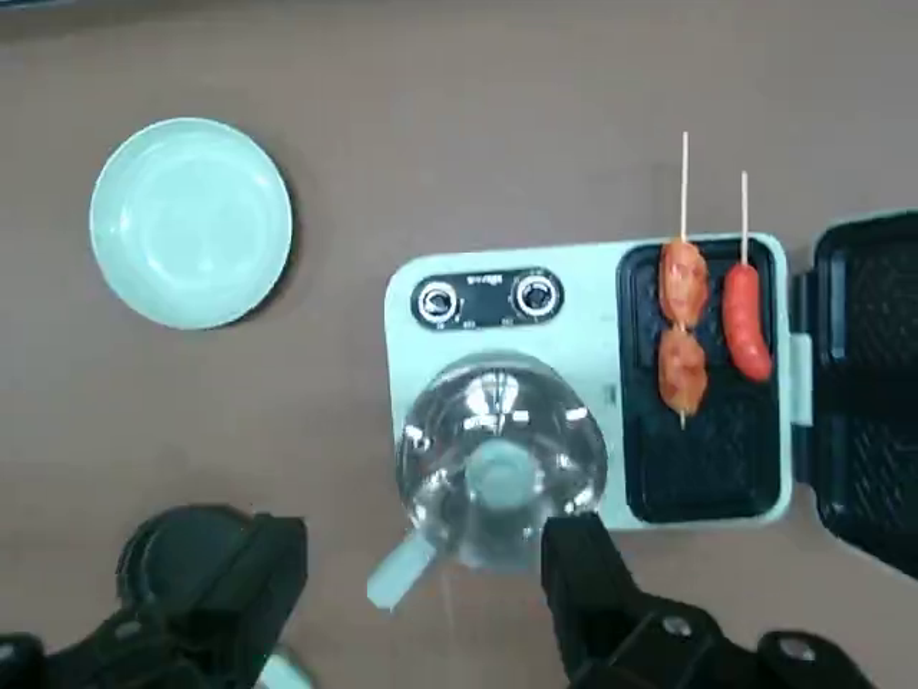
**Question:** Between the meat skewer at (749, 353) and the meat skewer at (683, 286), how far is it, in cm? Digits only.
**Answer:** 8.0

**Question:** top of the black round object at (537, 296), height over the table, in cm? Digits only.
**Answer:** 5.9

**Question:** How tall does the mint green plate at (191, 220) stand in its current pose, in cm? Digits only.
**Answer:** 1.6

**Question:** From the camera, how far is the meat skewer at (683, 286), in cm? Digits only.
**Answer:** 46.5

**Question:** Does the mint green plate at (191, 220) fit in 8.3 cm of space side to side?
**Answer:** nope

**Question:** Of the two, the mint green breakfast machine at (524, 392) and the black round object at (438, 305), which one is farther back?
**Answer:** black round object

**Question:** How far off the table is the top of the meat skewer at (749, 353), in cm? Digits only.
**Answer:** 7.5

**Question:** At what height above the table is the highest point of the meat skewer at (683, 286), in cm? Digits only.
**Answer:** 7.5

